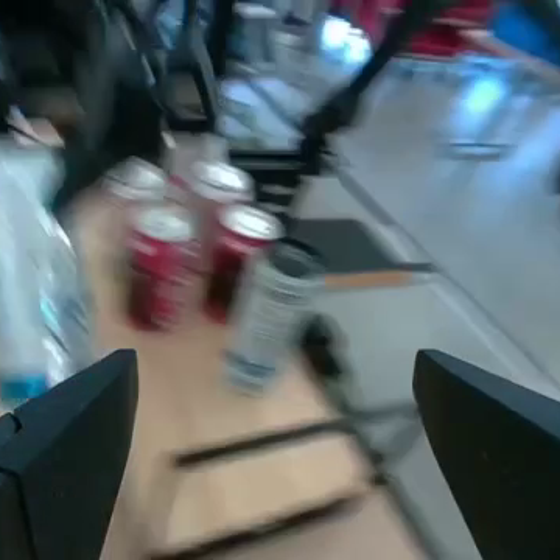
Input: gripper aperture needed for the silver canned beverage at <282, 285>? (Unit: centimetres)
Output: 6 centimetres
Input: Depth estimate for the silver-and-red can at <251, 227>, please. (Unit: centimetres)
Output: 50 centimetres
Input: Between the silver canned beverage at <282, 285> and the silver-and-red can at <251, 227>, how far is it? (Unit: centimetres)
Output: 12 centimetres
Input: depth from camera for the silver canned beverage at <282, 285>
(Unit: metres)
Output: 0.40 metres
